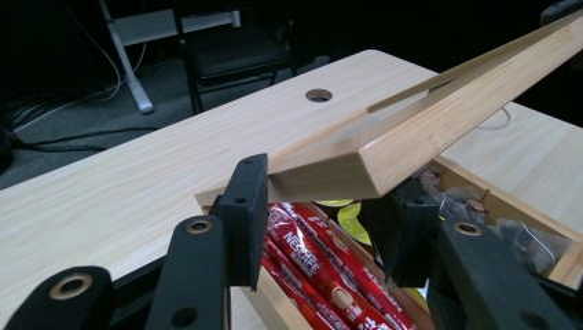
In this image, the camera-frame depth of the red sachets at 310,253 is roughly two hundred twenty-one millimetres.
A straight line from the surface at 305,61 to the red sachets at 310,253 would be one thousand seven hundred seventy millimetres long.
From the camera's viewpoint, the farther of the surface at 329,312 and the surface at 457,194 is the surface at 457,194.
